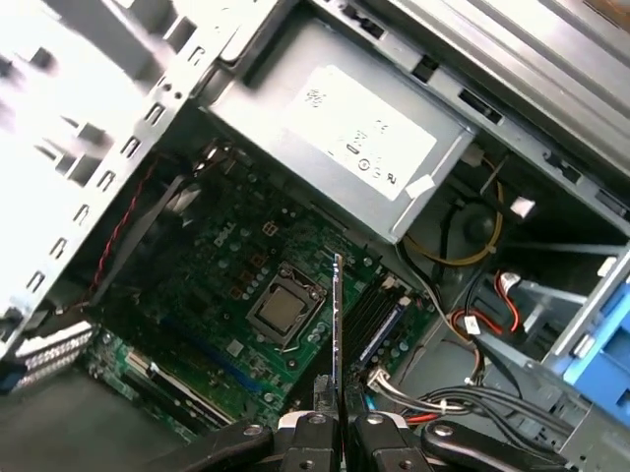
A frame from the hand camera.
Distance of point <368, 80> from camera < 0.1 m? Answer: No.
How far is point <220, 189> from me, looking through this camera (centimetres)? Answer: Approximately 32.7 cm.
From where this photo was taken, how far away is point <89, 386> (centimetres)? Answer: Approximately 35.2 cm.
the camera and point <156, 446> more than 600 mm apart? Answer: No.
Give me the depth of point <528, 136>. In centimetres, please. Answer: Approximately 20.7 cm.
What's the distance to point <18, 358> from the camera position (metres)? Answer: Approximately 0.251 m.
